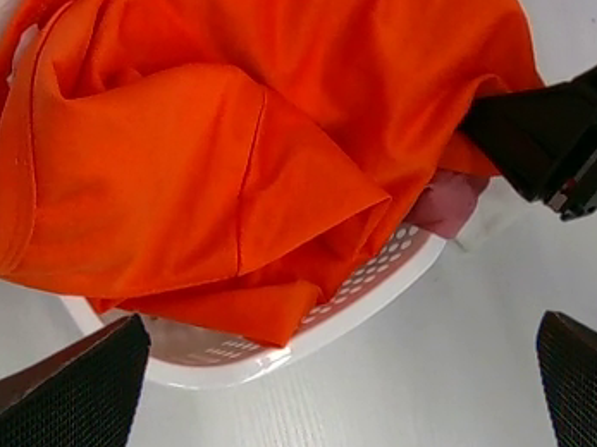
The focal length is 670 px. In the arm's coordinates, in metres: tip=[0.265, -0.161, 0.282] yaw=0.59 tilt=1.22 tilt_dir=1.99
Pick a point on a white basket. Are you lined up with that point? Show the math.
White basket: at (190, 356)
Spot straight below the gripper: (176, 393)
Offset right in the image ~ 0.008 m
Offset up in the image ~ 0.020 m
Image right, in the arm's axes = (cos(yaw), sin(yaw)) = (cos(0.59), sin(0.59)) = (0.831, 0.556)
Image up, in the arm's axes = (-sin(yaw), cos(yaw)) = (-0.556, 0.831)
Move = offset right * image right + offset up * image up = 0.008 * (0.831, 0.556) + 0.020 * (-0.556, 0.831) = (-0.004, 0.021) m
New position = tip + move = (0.265, -0.161) + (-0.004, 0.021) = (0.261, -0.140) m
Length of the move = sqrt((-0.004)**2 + 0.021**2) = 0.021 m
Lined up (within 0.02 m)? 0.021 >= 0.02, so no
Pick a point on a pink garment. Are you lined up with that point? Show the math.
Pink garment: at (446, 205)
Spot straight below the gripper: (176, 393)
Offset right in the image ~ 0.144 m
Offset up in the image ~ 0.109 m
Image right, in the arm's axes = (cos(yaw), sin(yaw)) = (cos(0.59), sin(0.59)) = (0.831, 0.556)
Image up, in the arm's axes = (-sin(yaw), cos(yaw)) = (-0.556, 0.831)
Move = offset right * image right + offset up * image up = 0.144 * (0.831, 0.556) + 0.109 * (-0.556, 0.831) = (0.059, 0.171) m
New position = tip + move = (0.265, -0.161) + (0.059, 0.171) = (0.324, 0.010) m
Length of the move = sqrt(0.059**2 + 0.171**2) = 0.181 m
Lined up (within 0.02 m)? 0.181 >= 0.02, so no
